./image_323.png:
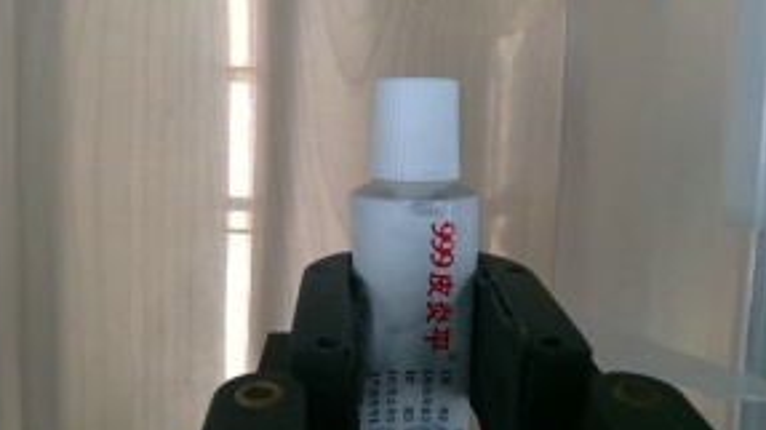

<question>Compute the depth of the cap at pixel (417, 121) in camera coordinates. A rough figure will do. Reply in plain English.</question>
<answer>About 4 in.</answer>
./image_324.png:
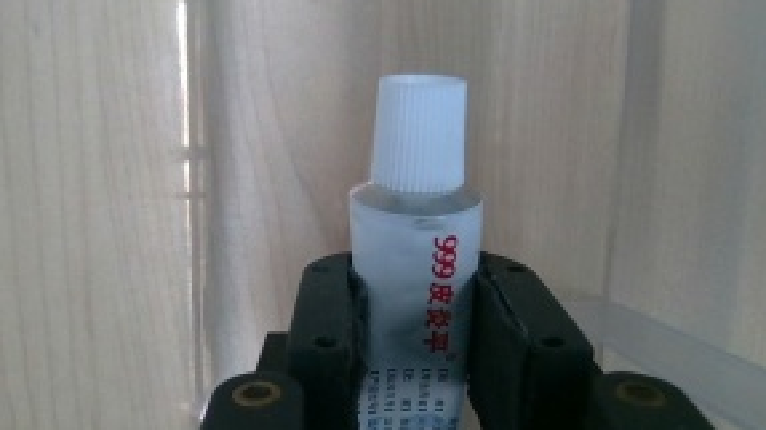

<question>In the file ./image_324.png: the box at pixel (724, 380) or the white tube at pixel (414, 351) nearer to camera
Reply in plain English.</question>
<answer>It looks like the white tube is nearer.</answer>
